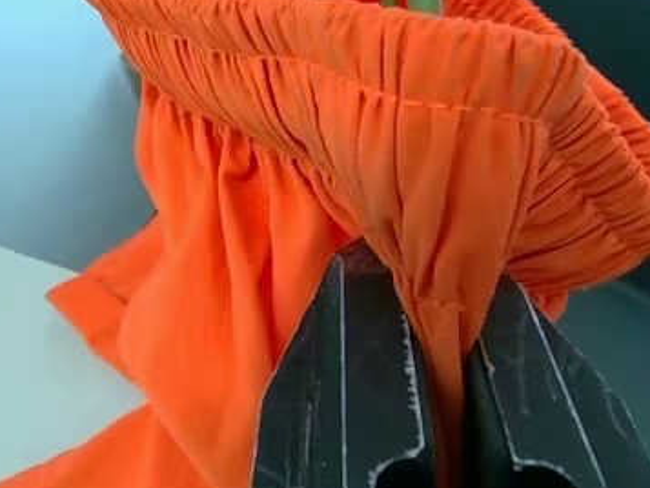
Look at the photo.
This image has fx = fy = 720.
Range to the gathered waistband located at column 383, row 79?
6.4 centimeters
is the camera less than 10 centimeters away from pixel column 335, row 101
yes
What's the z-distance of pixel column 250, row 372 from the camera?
10.8 centimeters
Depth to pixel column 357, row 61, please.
6.6 centimeters
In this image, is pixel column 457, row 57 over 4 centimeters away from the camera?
yes
